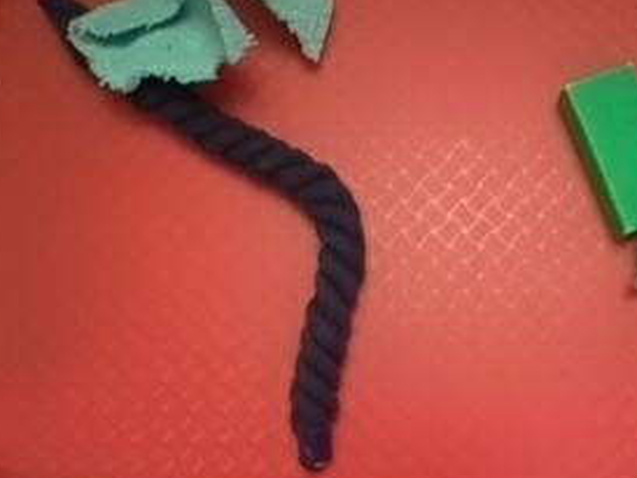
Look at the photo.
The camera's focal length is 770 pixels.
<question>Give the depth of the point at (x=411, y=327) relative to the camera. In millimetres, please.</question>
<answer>Roughly 292 millimetres.</answer>
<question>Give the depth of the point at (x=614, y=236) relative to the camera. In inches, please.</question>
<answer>Roughly 11 inches.</answer>
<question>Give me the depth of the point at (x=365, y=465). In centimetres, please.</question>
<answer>Roughly 28 centimetres.</answer>
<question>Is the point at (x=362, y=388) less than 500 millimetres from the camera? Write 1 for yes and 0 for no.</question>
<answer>1</answer>
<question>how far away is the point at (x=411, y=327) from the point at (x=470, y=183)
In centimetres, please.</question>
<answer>Roughly 6 centimetres.</answer>
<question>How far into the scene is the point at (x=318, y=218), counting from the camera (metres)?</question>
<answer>Roughly 0.30 metres.</answer>
